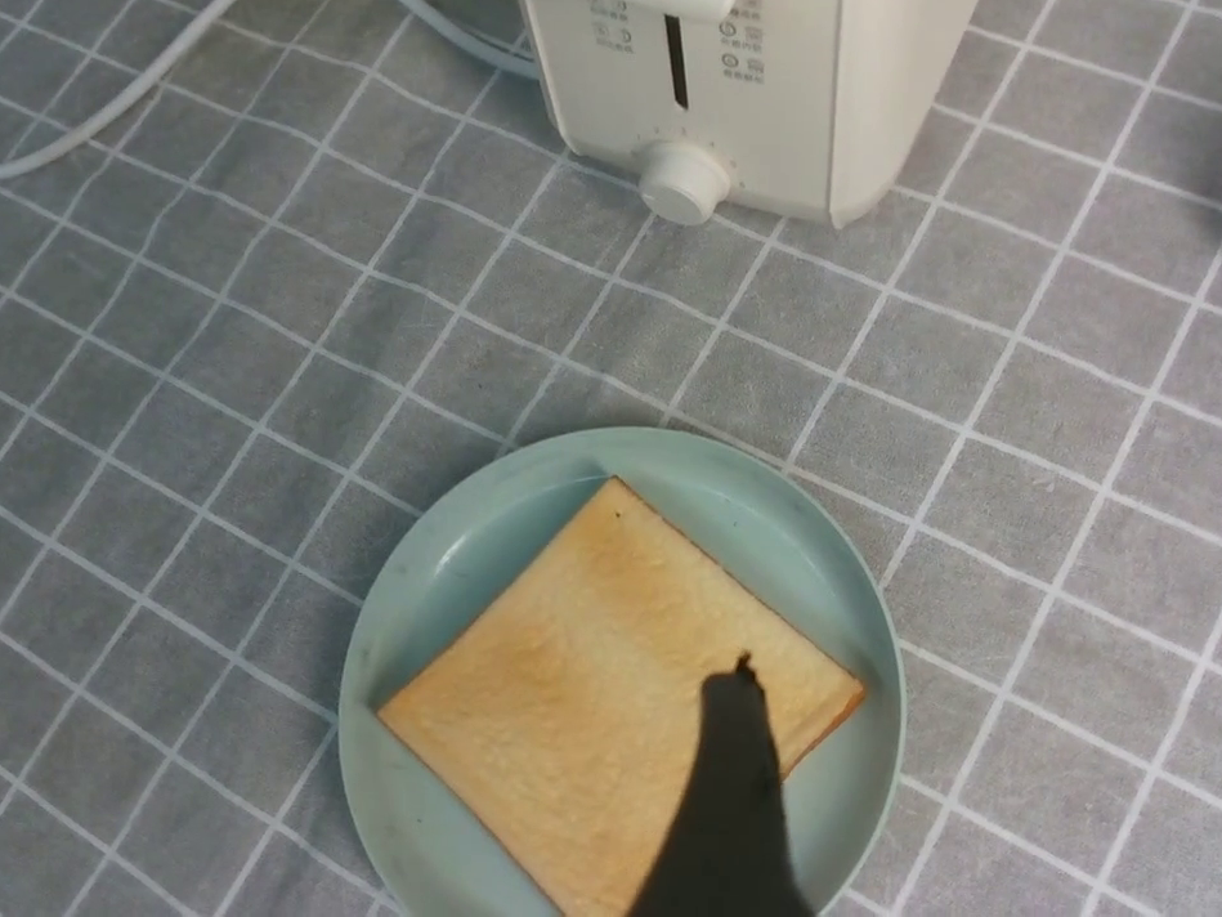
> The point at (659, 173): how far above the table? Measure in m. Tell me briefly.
Its height is 0.058 m.
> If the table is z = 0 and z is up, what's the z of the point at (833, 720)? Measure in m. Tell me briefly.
Its height is 0.016 m.
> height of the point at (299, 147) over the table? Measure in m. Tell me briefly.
It's 0.000 m up.
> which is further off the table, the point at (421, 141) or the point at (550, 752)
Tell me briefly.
The point at (550, 752) is higher.
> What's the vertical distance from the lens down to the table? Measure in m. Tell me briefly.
It's 0.402 m up.
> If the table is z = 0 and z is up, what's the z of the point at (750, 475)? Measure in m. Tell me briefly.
Its height is 0.016 m.
